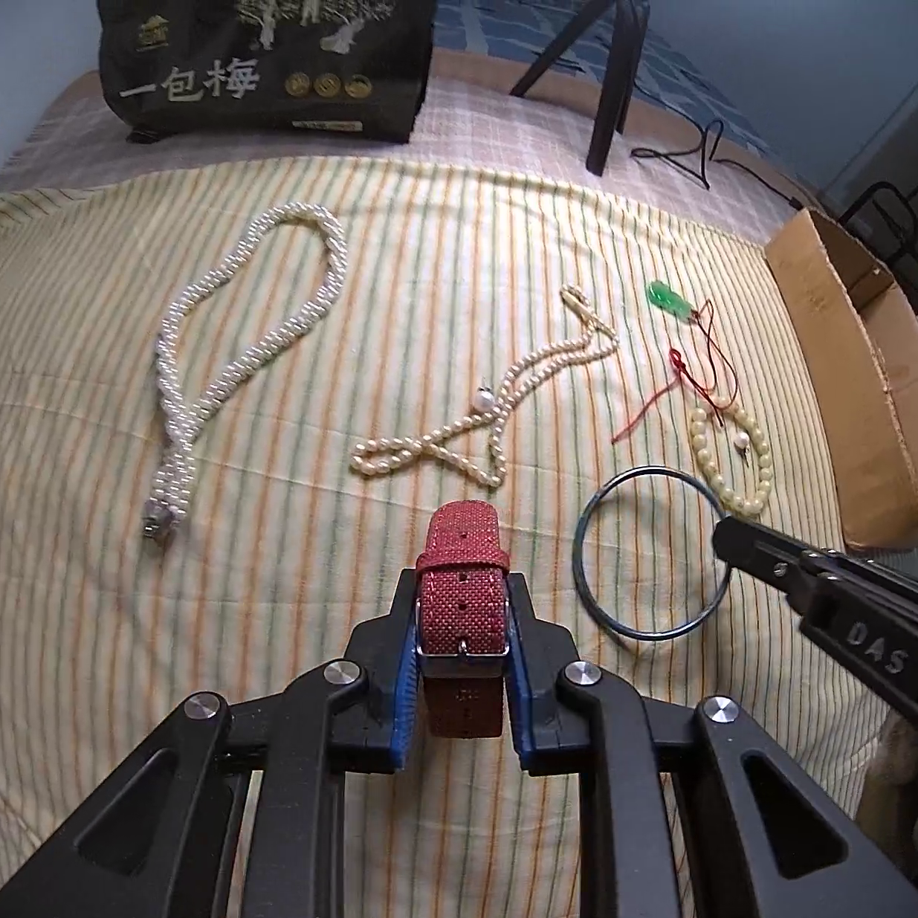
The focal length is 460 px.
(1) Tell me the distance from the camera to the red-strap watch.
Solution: 0.102 m
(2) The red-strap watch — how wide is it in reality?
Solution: 0.019 m
